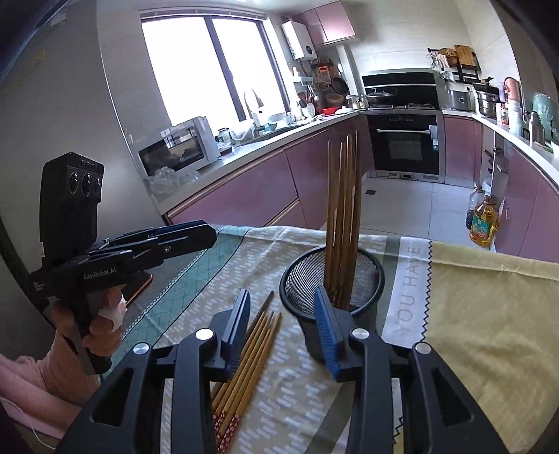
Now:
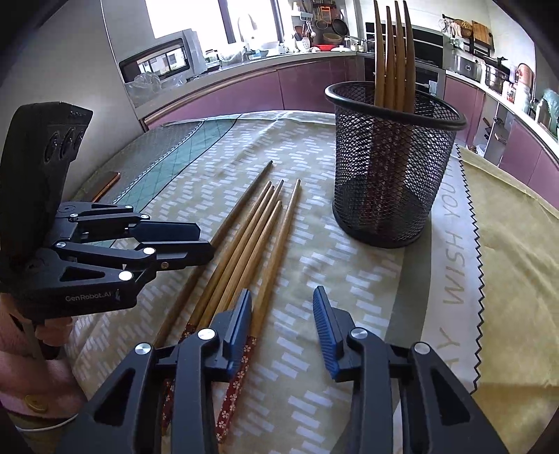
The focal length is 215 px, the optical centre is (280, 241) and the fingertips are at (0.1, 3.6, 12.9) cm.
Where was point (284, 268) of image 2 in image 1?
[268, 378]
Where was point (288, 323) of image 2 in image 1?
[267, 410]
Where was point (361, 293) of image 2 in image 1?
[313, 396]
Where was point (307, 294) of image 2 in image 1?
[280, 394]
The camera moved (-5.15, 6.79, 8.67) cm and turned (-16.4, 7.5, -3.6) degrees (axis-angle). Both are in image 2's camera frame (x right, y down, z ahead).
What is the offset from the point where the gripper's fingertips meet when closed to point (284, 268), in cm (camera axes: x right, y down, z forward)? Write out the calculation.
In image 1: (268, 378)
Lens distortion: too large to triangulate
Depth by eye ~ 14.4 cm
Right of the camera = (x - centre x) * depth / focal length = (284 - 280) * 14.4 / 215 = 0.3 cm
Down from the camera = (y - centre y) * depth / focal length = (268 - 241) * 14.4 / 215 = 1.8 cm
Offset = (right, down, depth) - fingertips = (0.3, 1.8, 14.4) - (0.1, 3.6, 12.9) = (0.2, -1.8, 1.5) cm
Would the fingertips close on that exact spot? no
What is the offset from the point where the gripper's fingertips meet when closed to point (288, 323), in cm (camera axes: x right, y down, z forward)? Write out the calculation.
In image 1: (267, 410)
Lens distortion: too large to triangulate
Depth by eye ~ 12.0 cm
Right of the camera ~ 0.4 cm
Down from the camera ~ 4.8 cm
Offset = (right, down, depth) - fingertips = (0.4, 4.8, 12.0) - (0.1, 3.6, 12.9) = (0.3, 1.2, -0.9) cm
Would the fingertips close on that exact spot? yes
